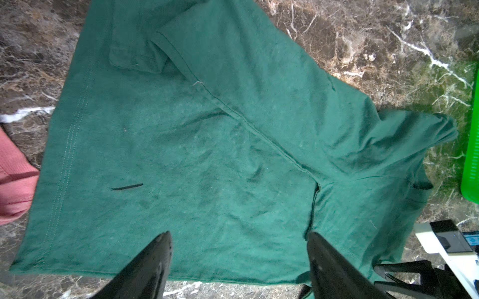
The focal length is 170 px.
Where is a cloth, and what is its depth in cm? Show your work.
Pixel: (263, 154)
Edge pixels: (49, 132), (426, 149)
Size in pixels = sqrt((426 - 49)^2 + (149 - 132)^2) = 377 px
True size ≈ 57.4 cm
Distance from the camera = focal length * true size / size in pixels = 170 * 57.4 / 377 = 25.9 cm
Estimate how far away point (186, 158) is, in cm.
21.2
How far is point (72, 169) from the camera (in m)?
0.179
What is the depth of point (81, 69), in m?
0.175
